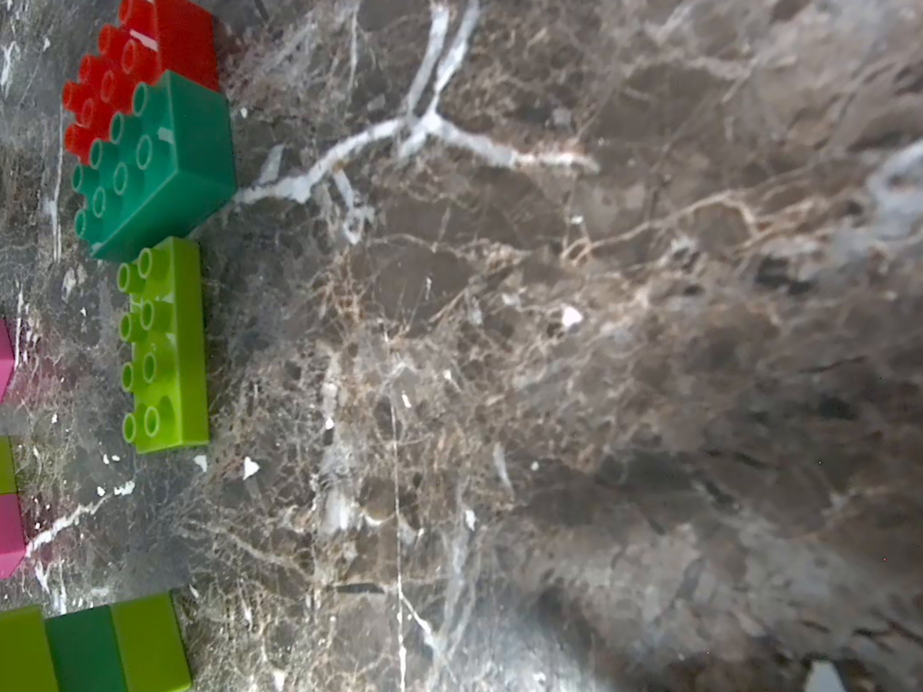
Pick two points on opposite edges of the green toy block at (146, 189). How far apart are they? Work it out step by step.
Physical size ≈ 6.9 cm
Opposite edges: (94, 256), (220, 95)
Apparent size = √((220 − 94)² + (256 − 95)²) = 204 px
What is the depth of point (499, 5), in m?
0.122
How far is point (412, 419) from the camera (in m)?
0.135
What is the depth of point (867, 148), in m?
0.083
